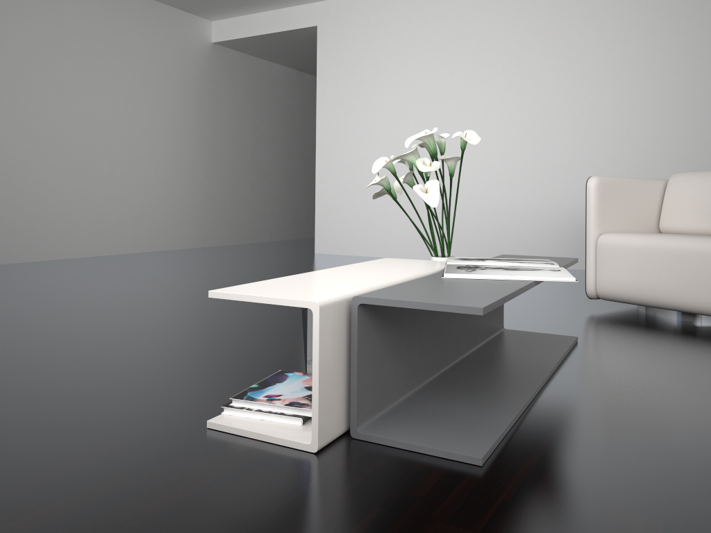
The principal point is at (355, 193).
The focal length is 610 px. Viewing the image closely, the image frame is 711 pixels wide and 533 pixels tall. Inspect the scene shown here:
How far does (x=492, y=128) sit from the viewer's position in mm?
5168

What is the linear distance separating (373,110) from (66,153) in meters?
2.74

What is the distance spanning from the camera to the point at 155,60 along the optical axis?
6.10 meters

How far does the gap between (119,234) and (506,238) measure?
3530mm

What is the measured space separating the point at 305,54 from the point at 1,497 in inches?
259

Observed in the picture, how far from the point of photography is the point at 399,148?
18.4ft

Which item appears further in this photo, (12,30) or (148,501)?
(12,30)

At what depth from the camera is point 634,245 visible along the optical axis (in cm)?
280

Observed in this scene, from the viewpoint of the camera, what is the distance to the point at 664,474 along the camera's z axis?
119cm

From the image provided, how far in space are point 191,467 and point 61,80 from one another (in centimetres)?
481

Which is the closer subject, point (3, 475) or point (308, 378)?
point (3, 475)

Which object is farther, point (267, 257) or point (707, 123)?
point (267, 257)

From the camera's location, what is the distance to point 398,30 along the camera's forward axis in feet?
18.5

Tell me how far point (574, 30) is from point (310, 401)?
4.26 m

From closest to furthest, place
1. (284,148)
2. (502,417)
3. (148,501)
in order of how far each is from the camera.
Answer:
(148,501)
(502,417)
(284,148)

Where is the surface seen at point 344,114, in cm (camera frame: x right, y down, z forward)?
(-10, -76, 590)

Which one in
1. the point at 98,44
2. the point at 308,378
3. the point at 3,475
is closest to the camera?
the point at 3,475

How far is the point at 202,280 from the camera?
3.98m

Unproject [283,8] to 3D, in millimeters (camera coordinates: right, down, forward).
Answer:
(-740, -1901, 6295)

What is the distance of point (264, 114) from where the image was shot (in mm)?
7583

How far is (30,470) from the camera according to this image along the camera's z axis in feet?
3.86

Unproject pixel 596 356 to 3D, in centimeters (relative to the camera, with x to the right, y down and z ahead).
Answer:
(83, 56, 209)

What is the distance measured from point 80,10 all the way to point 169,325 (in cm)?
392
